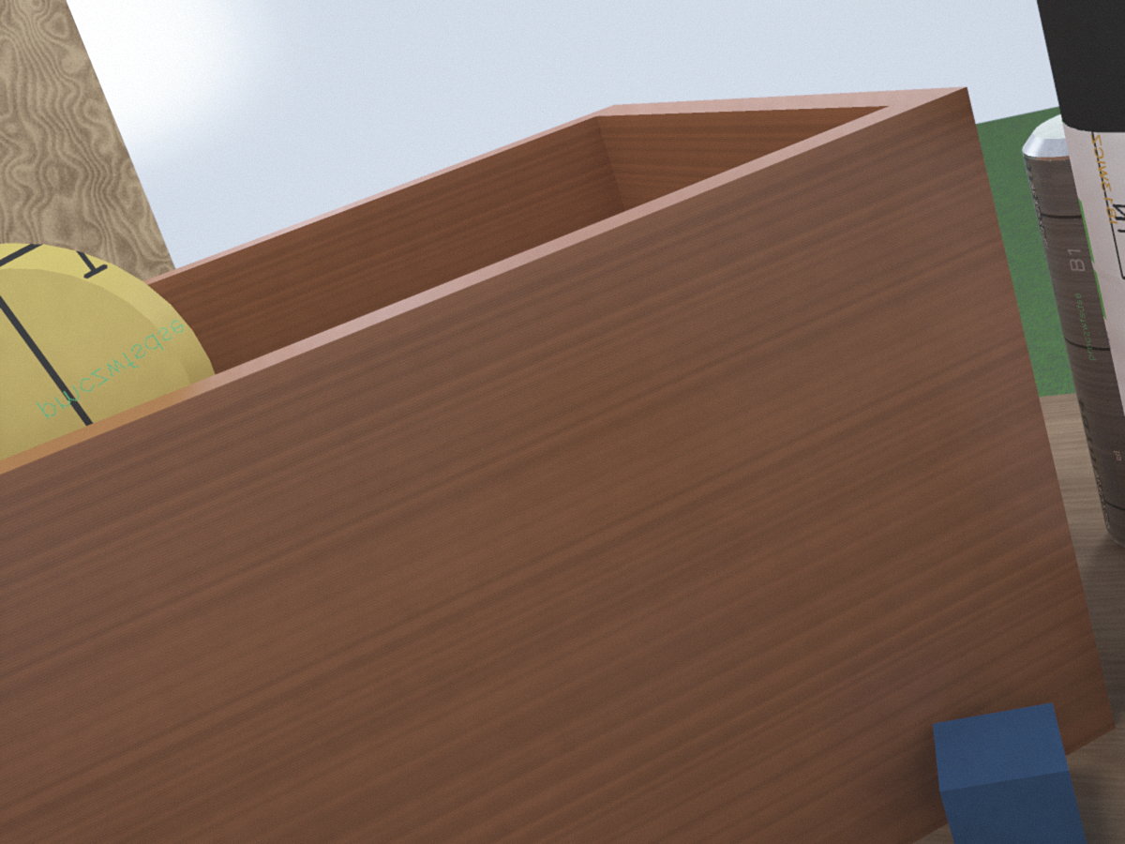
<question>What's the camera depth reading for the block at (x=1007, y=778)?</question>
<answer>0.333 m</answer>
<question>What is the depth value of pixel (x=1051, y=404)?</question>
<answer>0.597 m</answer>
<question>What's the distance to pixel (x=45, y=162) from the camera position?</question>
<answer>0.771 m</answer>
